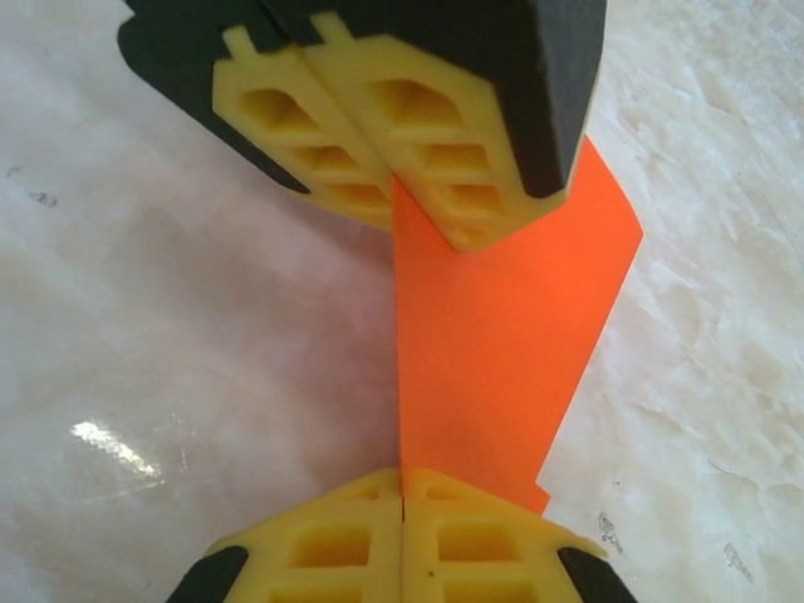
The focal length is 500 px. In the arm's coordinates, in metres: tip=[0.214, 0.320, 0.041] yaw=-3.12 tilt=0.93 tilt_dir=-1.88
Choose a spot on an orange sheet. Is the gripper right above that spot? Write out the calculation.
Orange sheet: at (498, 325)
Spot straight below the gripper: (348, 500)
Offset right in the image ≈ 0.035 m
Offset up in the image ≈ 0.044 m
Image right, in the arm's axes = (cos(yaw), sin(yaw)) = (cos(-3.12), sin(-3.12)) = (-1.000, -0.022)
Image up, in the arm's axes = (-sin(yaw), cos(yaw)) = (0.022, -1.000)
Move = offset right × image right + offset up × image up = 0.035 × (-1.000, -0.022) + 0.044 × (0.022, -1.000) = (-0.034, -0.045) m
Target = tip + move = (0.214, 0.320) + (-0.034, -0.045) = (0.180, 0.275) m
Length of the move = √((-0.034)² + (-0.045)²) = 0.056 m
Lined up (within 0.02 m)? 0.056 ≥ 0.02, so no
